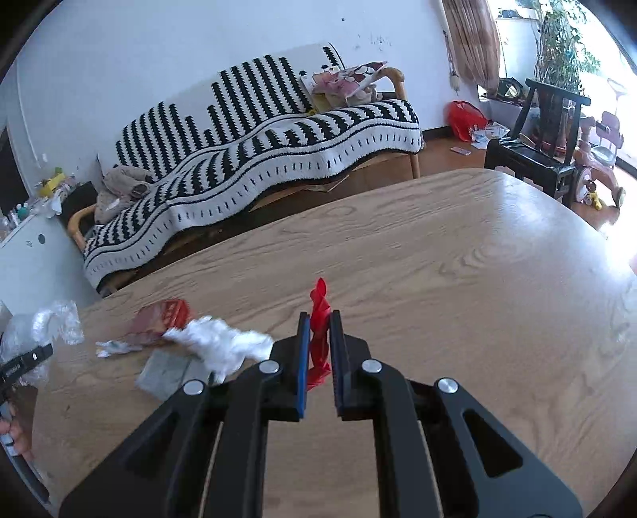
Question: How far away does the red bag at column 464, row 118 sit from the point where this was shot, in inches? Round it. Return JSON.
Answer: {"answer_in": 59}

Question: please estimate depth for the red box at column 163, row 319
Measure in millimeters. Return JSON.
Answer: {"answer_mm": 245}

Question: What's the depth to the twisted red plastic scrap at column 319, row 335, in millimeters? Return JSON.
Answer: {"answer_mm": 117}

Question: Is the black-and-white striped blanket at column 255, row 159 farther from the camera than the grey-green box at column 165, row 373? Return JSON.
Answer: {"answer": true}

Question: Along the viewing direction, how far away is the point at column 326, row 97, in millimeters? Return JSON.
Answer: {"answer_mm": 1053}

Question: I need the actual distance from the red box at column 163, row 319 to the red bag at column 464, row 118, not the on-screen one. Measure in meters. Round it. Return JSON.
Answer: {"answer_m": 2.24}

